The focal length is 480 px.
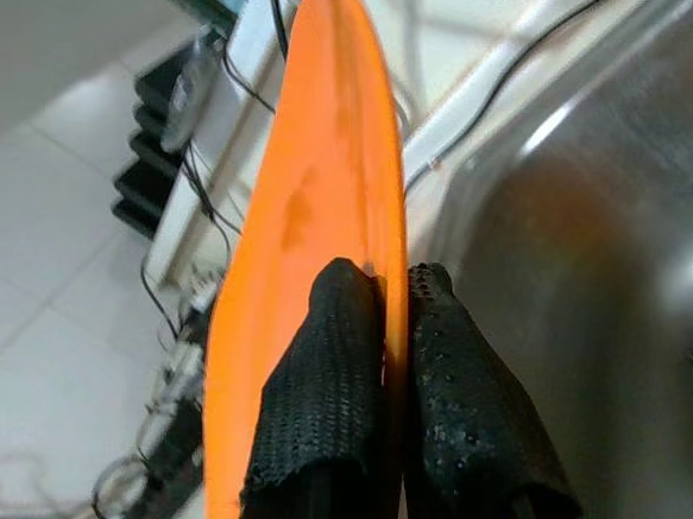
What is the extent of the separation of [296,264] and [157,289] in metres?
0.770

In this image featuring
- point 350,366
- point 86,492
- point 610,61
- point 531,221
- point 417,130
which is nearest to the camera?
point 350,366

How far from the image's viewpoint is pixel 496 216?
0.333m

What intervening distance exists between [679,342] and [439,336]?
343 millimetres

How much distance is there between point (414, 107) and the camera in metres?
0.478

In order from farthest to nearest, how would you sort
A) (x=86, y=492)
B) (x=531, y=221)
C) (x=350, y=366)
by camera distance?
1. (x=86, y=492)
2. (x=531, y=221)
3. (x=350, y=366)

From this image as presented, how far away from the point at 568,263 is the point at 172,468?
1.635 ft

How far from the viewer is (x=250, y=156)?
0.606 metres

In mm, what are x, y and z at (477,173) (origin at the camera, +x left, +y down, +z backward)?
(-103, -67, -373)

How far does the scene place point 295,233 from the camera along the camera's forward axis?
0.642 ft

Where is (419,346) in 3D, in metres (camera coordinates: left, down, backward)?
(-0.010, 0.013, -0.070)

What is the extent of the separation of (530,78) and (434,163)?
12.6 cm

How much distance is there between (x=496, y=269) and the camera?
32.2 cm

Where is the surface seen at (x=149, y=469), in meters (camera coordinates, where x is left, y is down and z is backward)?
(0.258, 0.275, -0.627)

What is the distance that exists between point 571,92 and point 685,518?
26.1cm

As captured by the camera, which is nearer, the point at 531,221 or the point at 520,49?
the point at 531,221

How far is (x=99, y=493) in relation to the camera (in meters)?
0.733

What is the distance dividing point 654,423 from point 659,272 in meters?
0.103

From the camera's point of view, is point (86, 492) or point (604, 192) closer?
point (604, 192)

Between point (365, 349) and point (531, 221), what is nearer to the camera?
point (365, 349)

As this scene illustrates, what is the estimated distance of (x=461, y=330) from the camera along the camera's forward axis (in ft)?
0.231

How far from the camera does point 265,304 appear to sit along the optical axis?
22.0cm

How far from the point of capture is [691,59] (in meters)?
0.267
